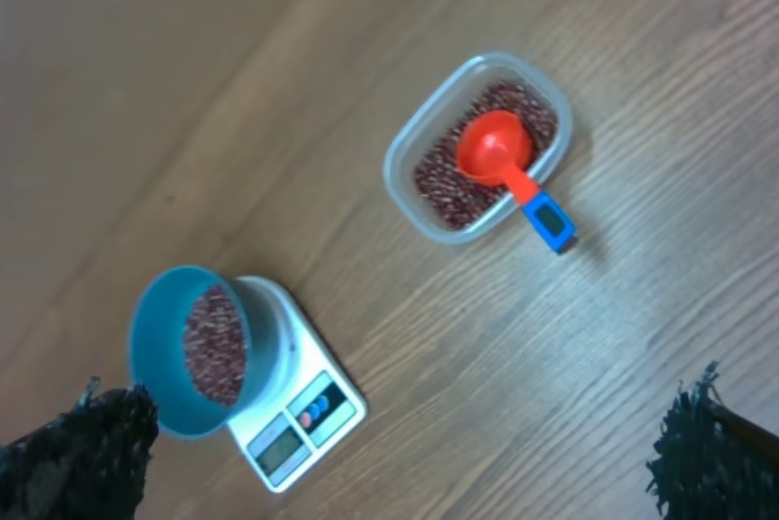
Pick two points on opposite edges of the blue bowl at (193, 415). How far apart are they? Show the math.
Real size ≈ 16.7 cm
Opposite edges: (164, 272), (216, 428)
Size in pixels = √((216 − 164)² + (428 − 272)²) = 164 px
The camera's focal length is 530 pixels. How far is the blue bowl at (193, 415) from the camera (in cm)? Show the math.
Depth = focal length × real size ÷ size in pixels = 530 × 16.7 ÷ 164 = 54.0 cm
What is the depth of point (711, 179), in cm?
42.5
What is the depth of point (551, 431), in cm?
46.0
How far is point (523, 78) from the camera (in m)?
0.437
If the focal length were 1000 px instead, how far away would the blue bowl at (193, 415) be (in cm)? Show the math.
Depth = focal length × real size ÷ size in pixels = 1000 × 16.7 ÷ 164 = 101.8 cm
